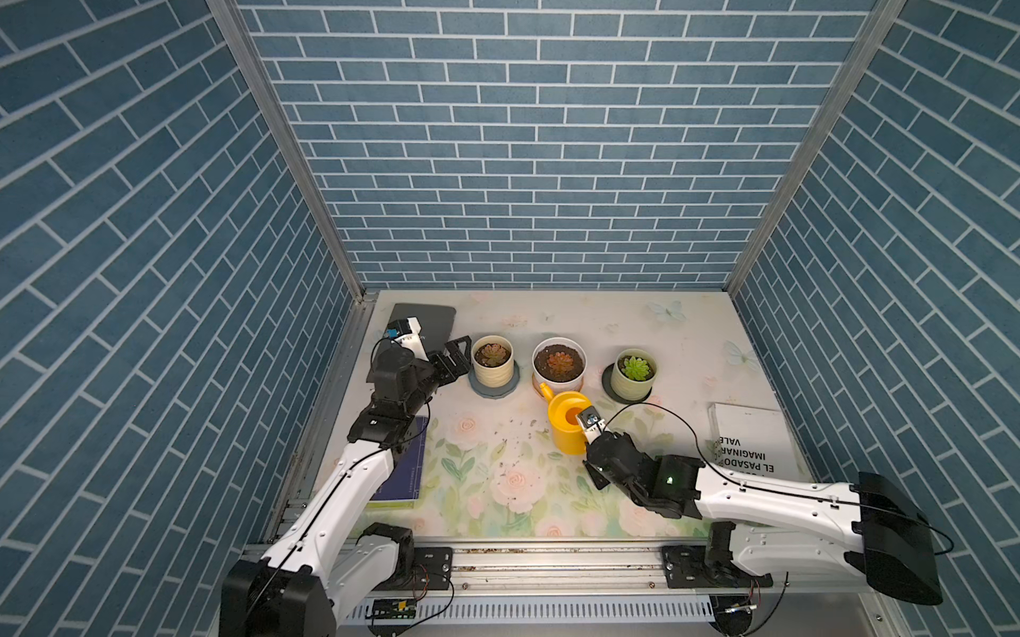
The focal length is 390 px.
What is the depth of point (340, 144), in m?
0.912
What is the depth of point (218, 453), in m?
0.698
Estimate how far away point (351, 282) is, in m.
1.224
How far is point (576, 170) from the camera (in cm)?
96.4
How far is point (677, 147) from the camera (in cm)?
92.2
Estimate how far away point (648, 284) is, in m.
1.257
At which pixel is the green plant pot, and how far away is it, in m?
(634, 371), 0.940 m
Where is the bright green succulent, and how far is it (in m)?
(636, 368), 0.947 m
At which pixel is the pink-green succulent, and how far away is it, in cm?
(490, 354), 97.1 cm
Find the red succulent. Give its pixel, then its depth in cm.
(561, 362), 93.5 cm
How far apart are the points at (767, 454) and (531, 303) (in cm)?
72.5
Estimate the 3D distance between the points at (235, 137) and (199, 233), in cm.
22.1
